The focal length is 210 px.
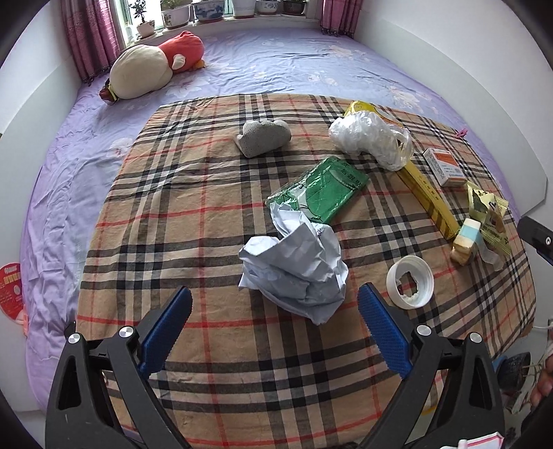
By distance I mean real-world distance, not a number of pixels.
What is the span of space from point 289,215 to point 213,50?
1.344 metres

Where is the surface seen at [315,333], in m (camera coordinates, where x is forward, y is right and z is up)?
(0.119, 0.025, -0.066)

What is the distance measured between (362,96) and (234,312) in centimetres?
93.3

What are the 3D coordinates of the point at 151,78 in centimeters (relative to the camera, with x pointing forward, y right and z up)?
(61.9, -52.8, 63.3)

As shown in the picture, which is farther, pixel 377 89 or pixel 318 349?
pixel 377 89

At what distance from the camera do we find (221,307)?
124 millimetres

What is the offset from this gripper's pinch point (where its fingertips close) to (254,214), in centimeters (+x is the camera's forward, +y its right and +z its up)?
(2.9, -1.6, 4.5)

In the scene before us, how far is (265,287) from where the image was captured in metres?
0.107

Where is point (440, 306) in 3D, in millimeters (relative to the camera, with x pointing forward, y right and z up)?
(125, 134, -64)

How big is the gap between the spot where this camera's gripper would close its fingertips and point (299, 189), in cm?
7.4

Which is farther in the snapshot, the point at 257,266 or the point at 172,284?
the point at 172,284

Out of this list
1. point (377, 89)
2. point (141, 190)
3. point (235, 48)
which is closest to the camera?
point (141, 190)

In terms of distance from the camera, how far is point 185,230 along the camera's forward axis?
0.491 feet

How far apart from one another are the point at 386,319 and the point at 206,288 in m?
0.108

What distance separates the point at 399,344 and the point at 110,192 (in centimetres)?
25.3

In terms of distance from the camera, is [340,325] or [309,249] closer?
[309,249]

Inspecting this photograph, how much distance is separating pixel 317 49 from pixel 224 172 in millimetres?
1363

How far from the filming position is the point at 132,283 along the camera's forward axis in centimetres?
12.6

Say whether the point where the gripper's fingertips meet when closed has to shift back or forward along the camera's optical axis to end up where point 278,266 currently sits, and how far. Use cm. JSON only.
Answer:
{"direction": "back", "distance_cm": 4.0}

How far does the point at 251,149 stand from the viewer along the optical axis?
0.597 ft

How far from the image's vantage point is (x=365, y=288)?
106mm

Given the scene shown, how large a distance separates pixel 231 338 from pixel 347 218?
0.393 ft

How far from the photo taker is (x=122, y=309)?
11.6cm

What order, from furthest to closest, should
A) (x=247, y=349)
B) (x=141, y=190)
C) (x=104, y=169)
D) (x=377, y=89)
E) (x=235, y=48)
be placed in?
(x=235, y=48)
(x=377, y=89)
(x=104, y=169)
(x=141, y=190)
(x=247, y=349)

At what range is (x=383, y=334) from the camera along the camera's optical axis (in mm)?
81

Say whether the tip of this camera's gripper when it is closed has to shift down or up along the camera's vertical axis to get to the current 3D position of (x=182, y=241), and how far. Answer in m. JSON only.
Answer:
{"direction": "up", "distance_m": 0.024}

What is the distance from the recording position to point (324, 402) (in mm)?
95
